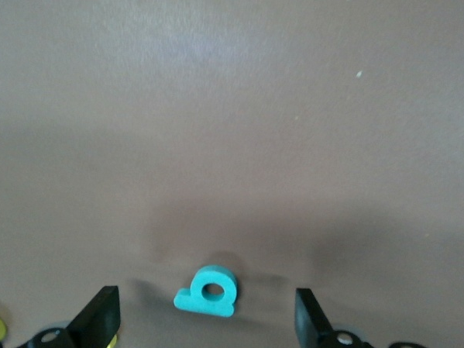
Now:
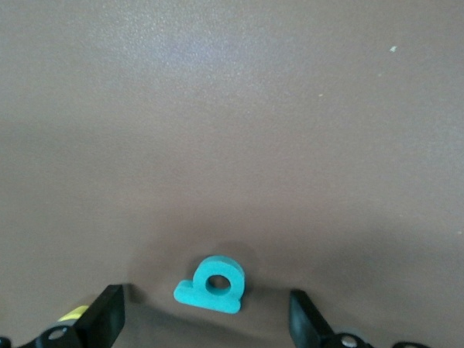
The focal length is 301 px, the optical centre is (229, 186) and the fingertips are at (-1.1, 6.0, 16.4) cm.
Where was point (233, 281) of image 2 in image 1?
[226, 288]
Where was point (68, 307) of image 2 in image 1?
[75, 312]
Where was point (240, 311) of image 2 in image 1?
[234, 314]
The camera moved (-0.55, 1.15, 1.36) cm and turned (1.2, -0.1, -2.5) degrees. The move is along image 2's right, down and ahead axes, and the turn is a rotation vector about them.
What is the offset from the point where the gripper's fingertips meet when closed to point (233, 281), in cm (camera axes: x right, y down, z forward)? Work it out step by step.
Same point in image 1: (226, 288)
Lens distortion: small
Without the rotation = (226, 288) rotated by (-1.2, 0.1, 2.5) degrees = (222, 295)
Disparity in y = 295 − 281 = 14 px
Pixels from centre = 295 − 186 = 109 px
Depth = (focal length × move down − pixels from centre × move ahead) ÷ disparity = (301 × 1.15 − 109 × 1.36) ÷ 14 = (346.15 − 148.24) ÷ 14 = 197.91 ÷ 14 = 14.1 cm
Right of the camera = (x − centre x) × depth ÷ focal length = (233 − 229) × 14.1 ÷ 301 = 0.2 cm
Down from the camera = (y − centre y) × depth ÷ focal length = (281 − 186) × 14.1 ÷ 301 = 4.5 cm
From the fingertips = (right, down, depth) − fingertips = (0.2, 4.5, 14.1) − (-1.1, 6.0, 16.4) = (1.3, -1.5, -2.3) cm
Would closing now pinch that exact spot? maybe
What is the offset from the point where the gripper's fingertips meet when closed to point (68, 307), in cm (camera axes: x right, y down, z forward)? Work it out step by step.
Same point in image 1: (75, 312)
Lens distortion: small
Without the rotation = (75, 312) rotated by (-1.2, 0.1, 2.5) degrees = (69, 312)
Disparity in y = 312 − 307 = 5 px, too small to triangulate
Depth by eye ≈ 15.8 cm
Right of the camera ≈ -8.6 cm
Down from the camera ≈ 6.4 cm
From the fingertips = (right, down, depth) − fingertips = (-8.6, 6.4, 15.8) − (-1.1, 6.0, 16.4) = (-7.5, 0.4, -0.6) cm
Would closing now pinch that exact spot? no
